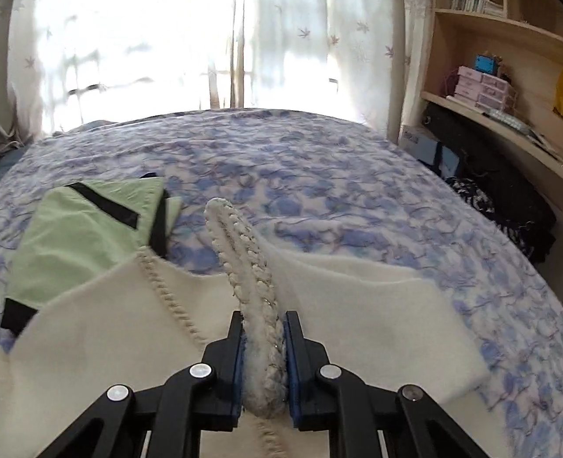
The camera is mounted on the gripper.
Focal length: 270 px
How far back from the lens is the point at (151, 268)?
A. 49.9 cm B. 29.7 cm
B
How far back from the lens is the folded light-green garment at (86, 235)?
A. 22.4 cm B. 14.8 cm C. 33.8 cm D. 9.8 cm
C
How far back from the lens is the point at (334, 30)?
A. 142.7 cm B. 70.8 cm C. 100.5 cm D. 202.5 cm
C
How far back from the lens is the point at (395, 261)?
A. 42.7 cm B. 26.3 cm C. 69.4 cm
A
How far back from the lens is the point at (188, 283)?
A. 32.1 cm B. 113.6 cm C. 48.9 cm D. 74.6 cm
A
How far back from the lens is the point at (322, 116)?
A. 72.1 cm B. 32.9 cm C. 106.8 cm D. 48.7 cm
C
